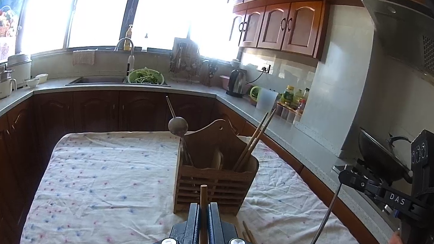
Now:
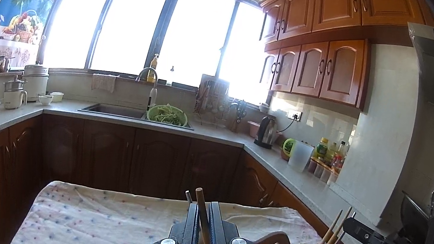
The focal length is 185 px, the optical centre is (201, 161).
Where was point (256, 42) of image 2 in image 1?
[224, 4]
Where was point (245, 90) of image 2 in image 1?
[216, 48]
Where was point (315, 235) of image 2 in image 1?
[276, 157]
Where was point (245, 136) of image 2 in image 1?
[217, 88]
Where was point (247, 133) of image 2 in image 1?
[219, 86]
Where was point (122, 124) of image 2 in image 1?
[107, 89]
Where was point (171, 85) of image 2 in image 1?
[147, 51]
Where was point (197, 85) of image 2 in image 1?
[170, 48]
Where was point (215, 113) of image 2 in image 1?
[189, 71]
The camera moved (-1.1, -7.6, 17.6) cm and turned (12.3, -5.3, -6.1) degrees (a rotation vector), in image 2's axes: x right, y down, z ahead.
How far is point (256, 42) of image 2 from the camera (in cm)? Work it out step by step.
In image 1: (224, 4)
Lens distortion: too large to triangulate
Estimated depth: about 151.9 cm
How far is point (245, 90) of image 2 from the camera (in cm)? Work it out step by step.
In image 1: (216, 48)
Lens distortion: too large to triangulate
Estimated depth: about 182.4 cm
